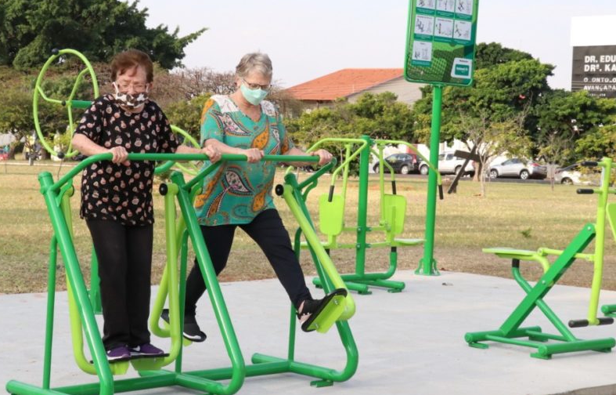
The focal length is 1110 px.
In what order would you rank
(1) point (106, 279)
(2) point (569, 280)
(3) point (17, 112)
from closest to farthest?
(1) point (106, 279) → (2) point (569, 280) → (3) point (17, 112)

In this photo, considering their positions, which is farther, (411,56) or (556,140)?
(556,140)

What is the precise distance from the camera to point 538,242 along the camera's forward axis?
16.1 m

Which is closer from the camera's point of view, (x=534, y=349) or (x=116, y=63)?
(x=116, y=63)

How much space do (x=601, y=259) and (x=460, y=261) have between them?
6325mm

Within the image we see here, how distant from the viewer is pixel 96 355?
14.5 ft

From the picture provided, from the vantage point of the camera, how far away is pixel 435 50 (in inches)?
432

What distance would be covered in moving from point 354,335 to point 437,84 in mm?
4639

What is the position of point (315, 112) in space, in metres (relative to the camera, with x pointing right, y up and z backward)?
(0.31, 3.67, -47.79)

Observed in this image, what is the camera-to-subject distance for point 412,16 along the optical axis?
10.7 meters

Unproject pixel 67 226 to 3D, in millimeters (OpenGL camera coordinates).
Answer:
(-1055, -126, -4875)

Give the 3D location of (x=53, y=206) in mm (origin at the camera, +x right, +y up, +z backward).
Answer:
(-1053, -37, -4599)

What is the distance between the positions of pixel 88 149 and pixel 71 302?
2.16 feet

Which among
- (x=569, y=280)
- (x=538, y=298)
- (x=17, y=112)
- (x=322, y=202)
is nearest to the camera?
(x=538, y=298)

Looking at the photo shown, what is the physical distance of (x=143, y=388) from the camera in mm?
4948

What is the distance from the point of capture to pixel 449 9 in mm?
11033

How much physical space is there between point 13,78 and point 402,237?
152 feet

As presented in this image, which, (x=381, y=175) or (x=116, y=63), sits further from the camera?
(x=381, y=175)

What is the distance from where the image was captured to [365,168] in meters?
8.87

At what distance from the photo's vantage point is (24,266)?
1055 cm

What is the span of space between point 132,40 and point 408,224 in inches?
1683

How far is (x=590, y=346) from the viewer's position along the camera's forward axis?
6377 millimetres

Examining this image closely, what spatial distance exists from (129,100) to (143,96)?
68 mm
